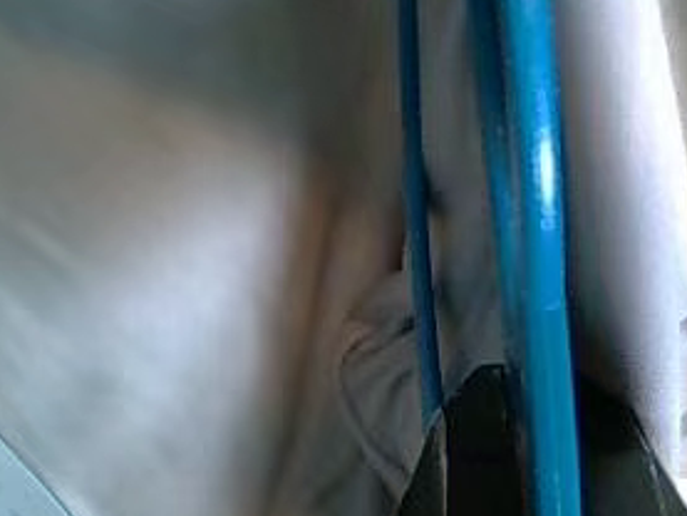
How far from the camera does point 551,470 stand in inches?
2.83

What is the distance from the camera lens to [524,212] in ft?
0.239

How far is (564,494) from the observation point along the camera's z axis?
0.071 meters

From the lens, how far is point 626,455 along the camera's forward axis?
3.14 inches

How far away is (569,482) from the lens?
7.2 centimetres

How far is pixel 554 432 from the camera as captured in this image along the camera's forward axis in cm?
7.2

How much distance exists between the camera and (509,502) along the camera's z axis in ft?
0.242

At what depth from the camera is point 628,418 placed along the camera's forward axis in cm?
8.5

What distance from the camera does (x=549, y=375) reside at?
0.073 meters
